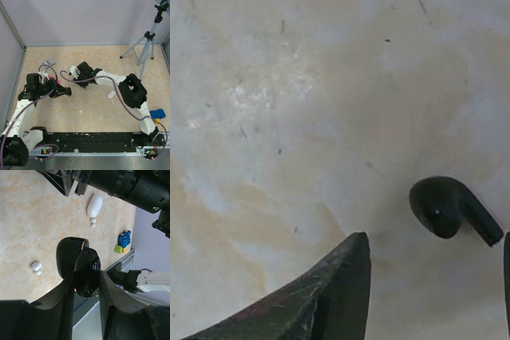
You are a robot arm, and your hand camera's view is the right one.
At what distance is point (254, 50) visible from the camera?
0.493ft

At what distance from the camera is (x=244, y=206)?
6.28 inches

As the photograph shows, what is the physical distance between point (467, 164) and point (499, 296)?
1.72 inches

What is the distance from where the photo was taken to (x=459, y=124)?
0.151m

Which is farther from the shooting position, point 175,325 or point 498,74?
point 175,325

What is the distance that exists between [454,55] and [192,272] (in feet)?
0.319

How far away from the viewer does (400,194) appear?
15.6cm

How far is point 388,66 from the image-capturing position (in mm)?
149

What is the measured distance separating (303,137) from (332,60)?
0.075 ft

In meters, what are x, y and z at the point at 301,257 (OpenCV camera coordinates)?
(-0.010, 0.026, 0.162)

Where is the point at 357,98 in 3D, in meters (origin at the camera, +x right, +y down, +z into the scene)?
(0.005, -0.020, 0.151)

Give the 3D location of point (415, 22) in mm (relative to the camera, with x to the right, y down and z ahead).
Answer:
(21, -40, 146)

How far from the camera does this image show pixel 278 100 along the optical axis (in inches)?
6.01

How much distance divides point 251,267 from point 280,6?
0.242 ft

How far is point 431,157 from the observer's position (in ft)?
0.503

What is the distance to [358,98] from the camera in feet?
0.496

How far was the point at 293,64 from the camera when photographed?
15.0cm

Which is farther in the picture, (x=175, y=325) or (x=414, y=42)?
(x=175, y=325)

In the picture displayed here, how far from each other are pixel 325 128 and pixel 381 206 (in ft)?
0.092

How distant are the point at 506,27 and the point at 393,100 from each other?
38mm
